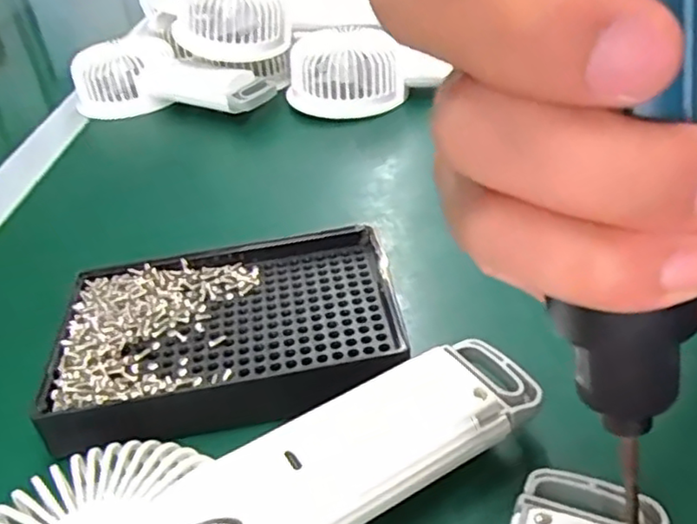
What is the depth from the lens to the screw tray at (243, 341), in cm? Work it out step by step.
Edge pixels: (35, 401), (407, 337)
Actual span across the view ~ 15.7 cm
Apparent span = sqrt((407 - 35)**2 + (401 - 337)**2) = 377 px
Focal length ~ 650 px
Distance from the camera = focal length * actual span / apparent span = 650 * 15.7 / 377 = 27.1 cm
